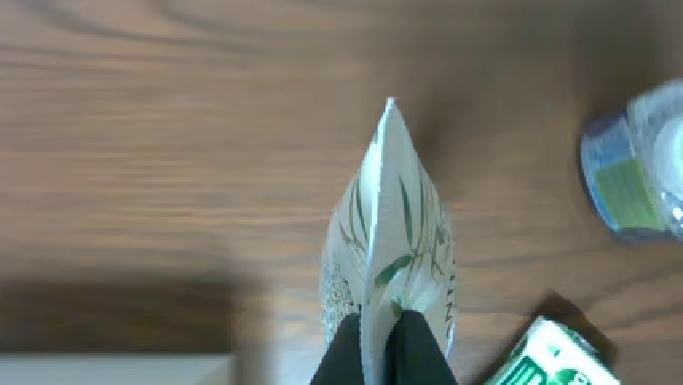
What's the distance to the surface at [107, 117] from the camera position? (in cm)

38.5 centimeters

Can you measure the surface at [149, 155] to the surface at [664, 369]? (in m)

0.371 meters

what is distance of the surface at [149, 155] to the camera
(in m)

0.378 meters

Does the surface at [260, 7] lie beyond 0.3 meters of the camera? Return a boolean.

true

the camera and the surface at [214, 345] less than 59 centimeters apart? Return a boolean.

true

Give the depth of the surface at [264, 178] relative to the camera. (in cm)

36.4 centimeters

